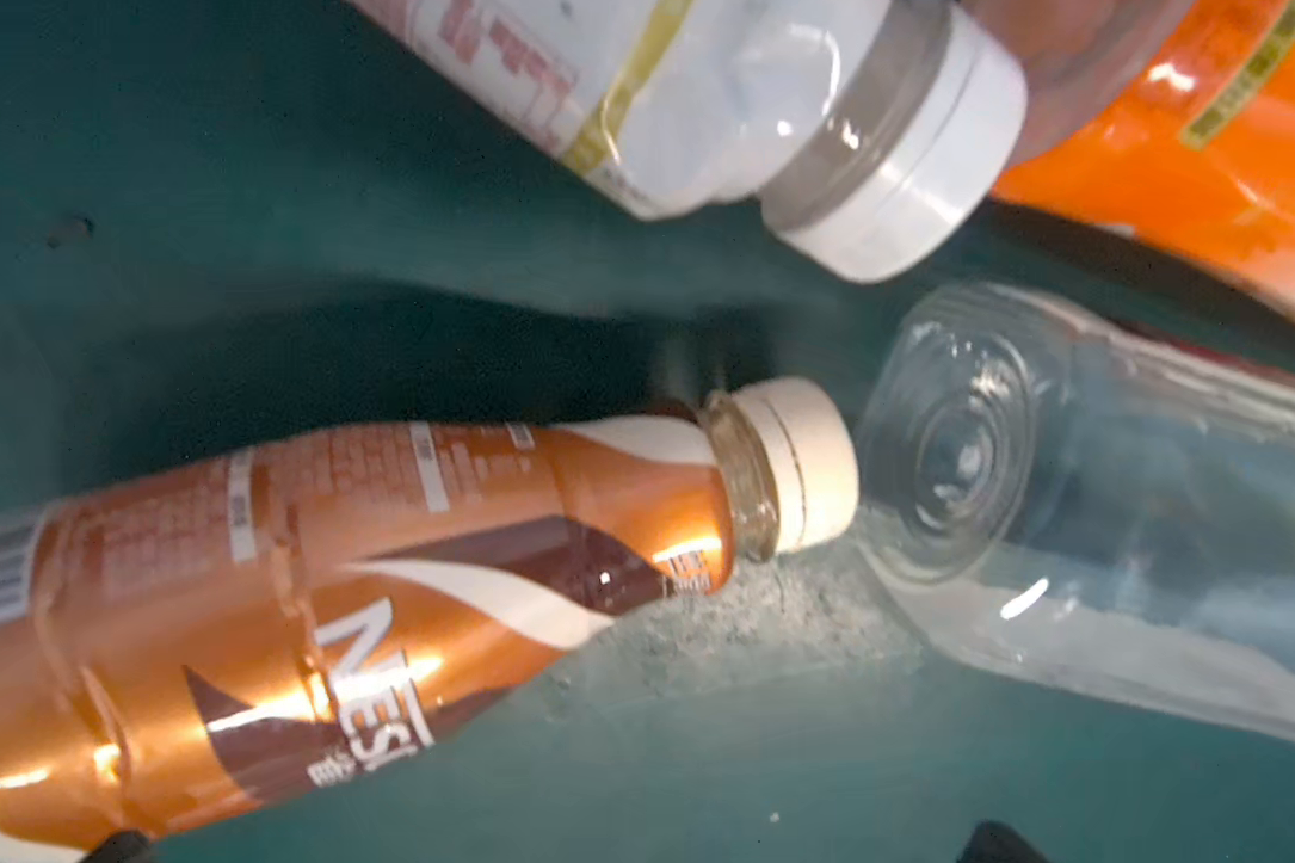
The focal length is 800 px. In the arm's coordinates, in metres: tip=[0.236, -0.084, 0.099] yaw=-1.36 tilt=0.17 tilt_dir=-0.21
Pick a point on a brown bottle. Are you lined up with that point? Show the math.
Brown bottle: at (293, 630)
Going straight down, the gripper lands at: (530, 627)
Error right in the image: about -0.038 m
Error up in the image: about 0.006 m
Image right, in the arm's axes = (cos(yaw), sin(yaw)) = (cos(-1.36), sin(-1.36)) = (0.209, -0.978)
Image up, in the arm's axes = (-sin(yaw), cos(yaw)) = (0.978, 0.209)
Move = error right * image right + error up * image up = -0.038 * (0.209, -0.978) + 0.006 * (0.978, 0.209) = (-0.002, 0.038) m
Goal = tip + move = (0.236, -0.084) + (-0.002, 0.038) = (0.234, -0.046) m
Distance to move = sqrt((-0.002)^2 + 0.038^2) = 0.038 m
Lined up (within 0.02 m)? 0.038 >= 0.02, so no
